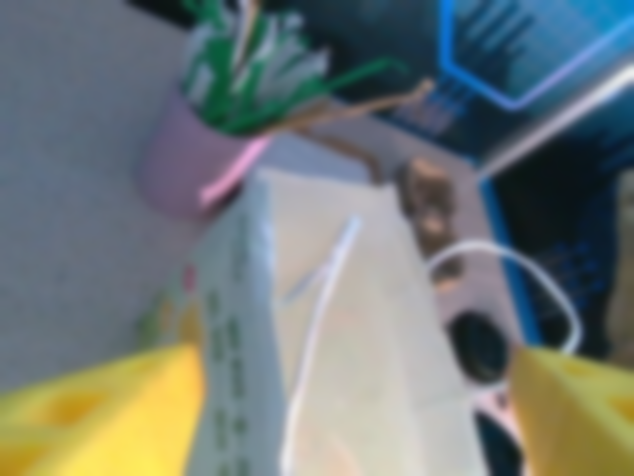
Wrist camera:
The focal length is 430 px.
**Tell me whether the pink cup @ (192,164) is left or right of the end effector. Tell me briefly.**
For the pink cup @ (192,164), it's left.

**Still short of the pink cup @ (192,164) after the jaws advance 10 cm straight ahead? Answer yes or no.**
yes

